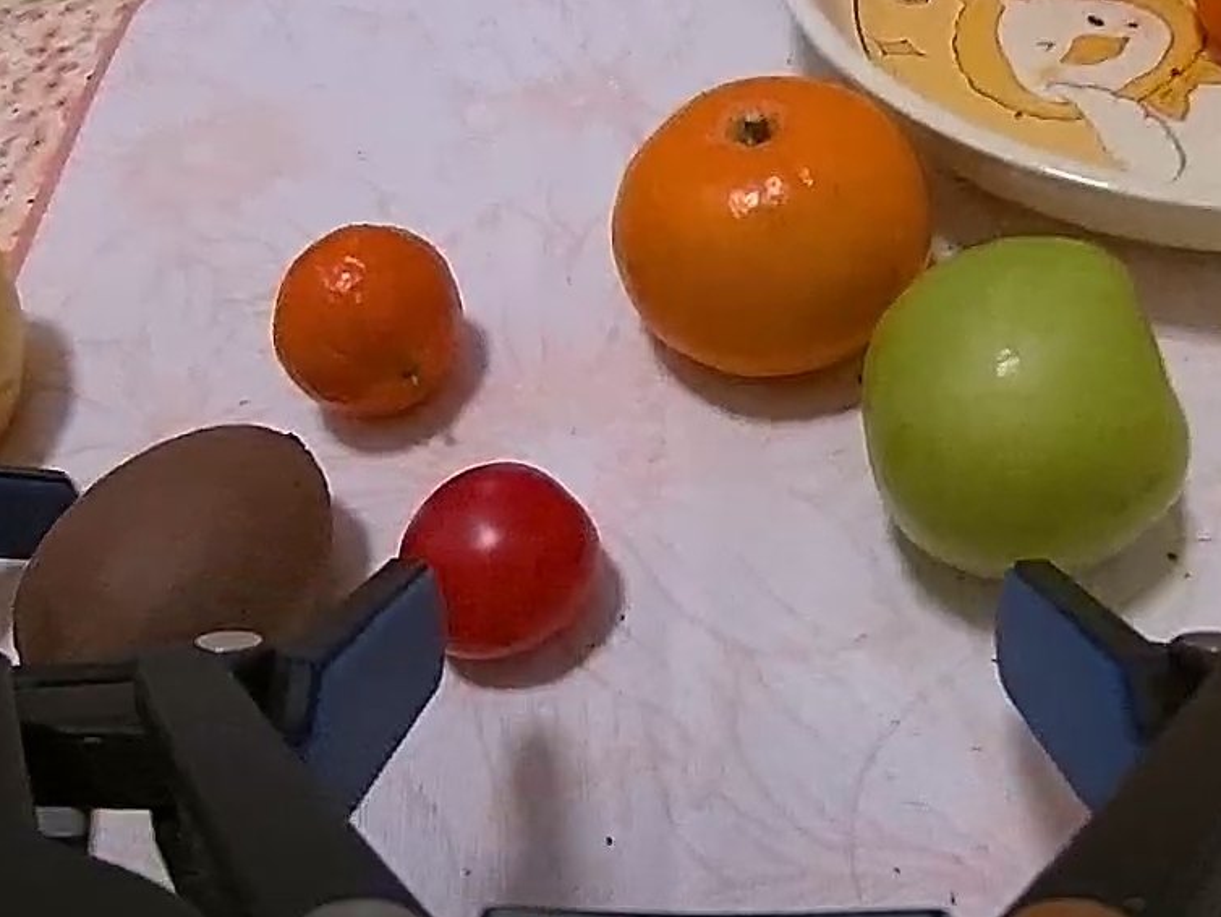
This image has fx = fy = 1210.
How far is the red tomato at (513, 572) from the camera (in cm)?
19.7
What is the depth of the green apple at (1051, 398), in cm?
18.4
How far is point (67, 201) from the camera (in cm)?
30.1
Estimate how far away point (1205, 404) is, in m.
0.21
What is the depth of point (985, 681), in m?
0.18
